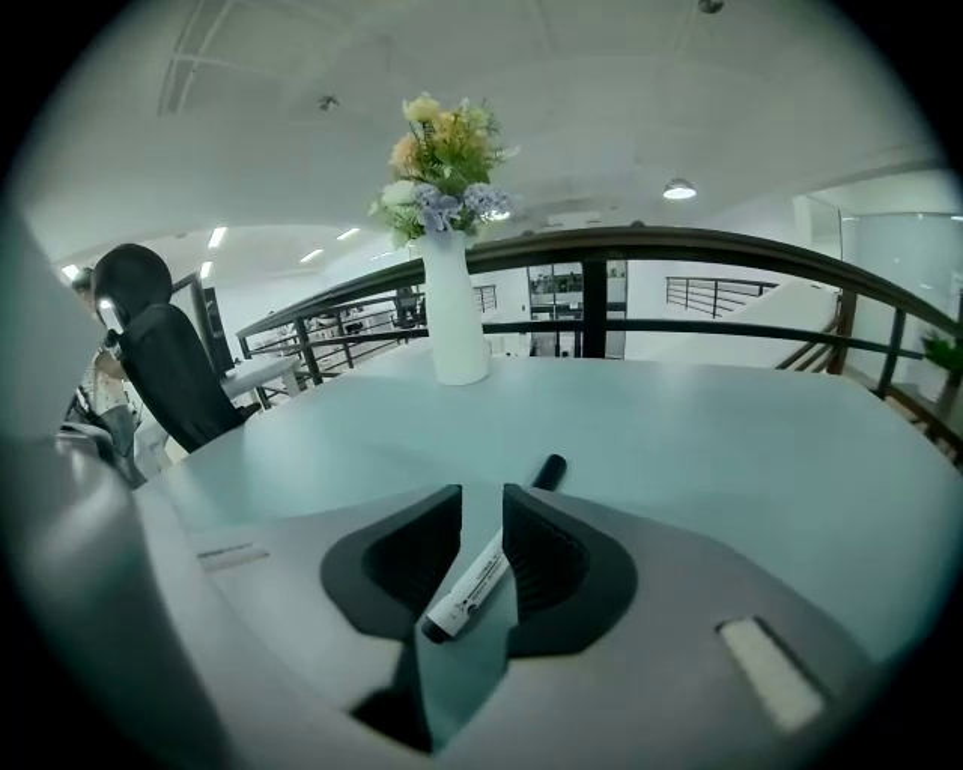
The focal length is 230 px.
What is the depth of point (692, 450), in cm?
16.2
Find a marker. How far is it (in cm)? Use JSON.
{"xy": [483, 578], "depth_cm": 9.6}
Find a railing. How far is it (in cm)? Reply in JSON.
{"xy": [656, 244], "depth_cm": 41.3}
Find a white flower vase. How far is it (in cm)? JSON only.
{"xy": [459, 346], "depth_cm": 36.5}
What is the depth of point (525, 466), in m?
0.189
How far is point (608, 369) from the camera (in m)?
0.365
